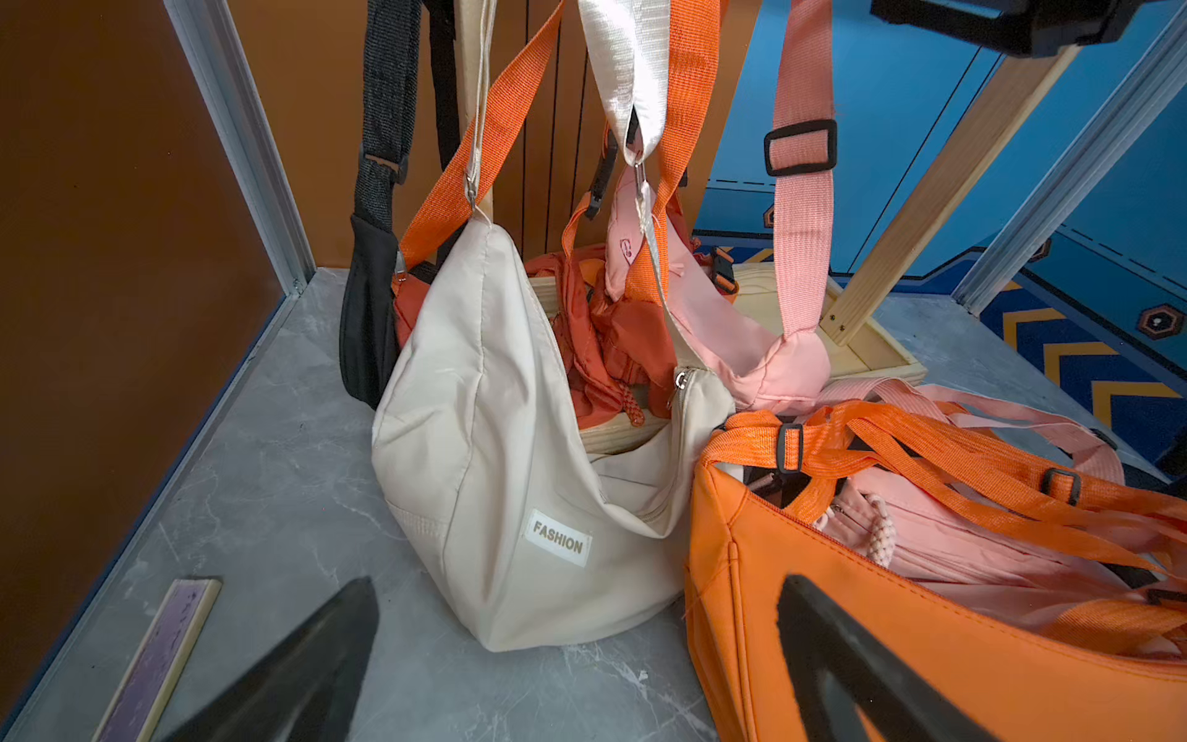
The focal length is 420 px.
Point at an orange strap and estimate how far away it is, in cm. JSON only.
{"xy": [442, 214], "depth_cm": 29.9}
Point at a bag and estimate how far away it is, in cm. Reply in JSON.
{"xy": [546, 532], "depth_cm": 34.1}
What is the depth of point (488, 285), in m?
0.287
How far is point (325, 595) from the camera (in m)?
0.326
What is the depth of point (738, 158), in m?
0.613
